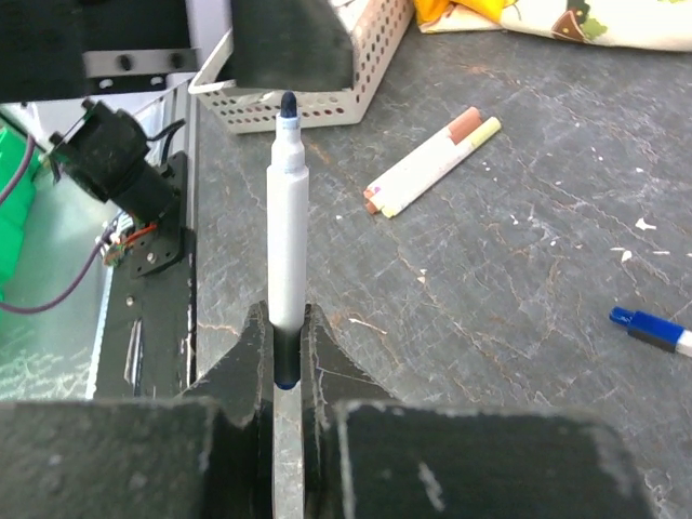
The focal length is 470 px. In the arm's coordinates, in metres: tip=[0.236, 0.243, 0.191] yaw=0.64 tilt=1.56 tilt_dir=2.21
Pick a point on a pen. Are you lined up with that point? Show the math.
Pen: pixel (287, 172)
Going straight down, the gripper lands at: (429, 458)
Offset right in the picture ≈ 0.027 m (as if seen from straight overhead; perspective puts the point's pixel left of the landing spot)
Offset up in the picture ≈ -0.004 m
Picture right, in the arm's axes = (cos(yaw), sin(yaw)) = (cos(0.64), sin(0.64)) = (0.802, 0.597)
Picture up, in the arm's axes = (-sin(yaw), cos(yaw)) = (-0.597, 0.802)
Move = offset right × picture right + offset up × picture up = 0.027 × (0.802, 0.597) + (-0.004) × (-0.597, 0.802) = (0.024, 0.013) m
Target = tip + move = (0.236, 0.243) + (0.024, 0.013) = (0.260, 0.256) m
Distance to move = √(0.024² + 0.013²) = 0.027 m
Lined up (within 0.02 m)? 0.027 ≥ 0.02, so no
